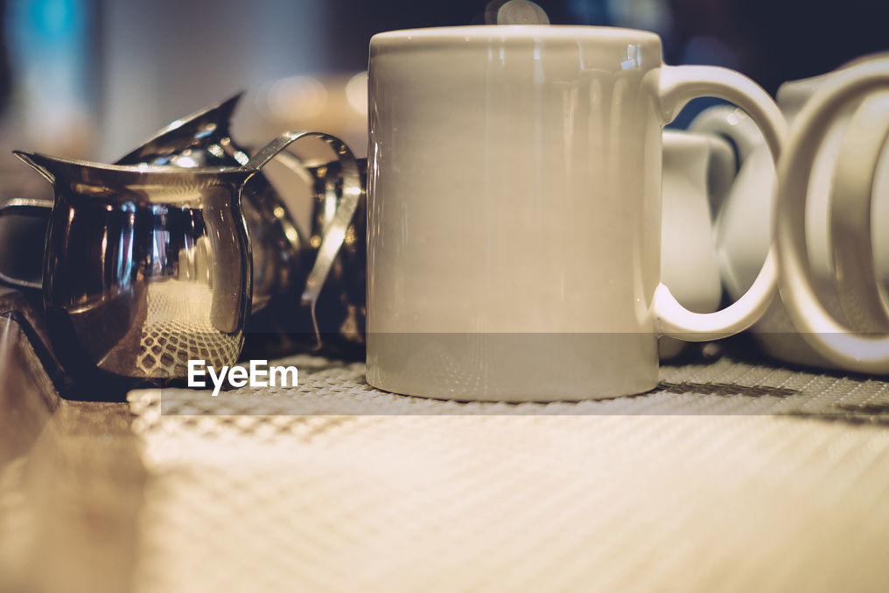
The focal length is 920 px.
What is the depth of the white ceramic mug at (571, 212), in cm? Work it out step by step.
Endpoints: (366, 259), (776, 262)
Actual size ≈ 15.7 cm
Apparent size = √((776 - 366)² + (262 - 259)²) = 410 px
Distance from the camera = focal length × actual size / apparent size = 920 × 15.7 / 410 = 35.2 cm
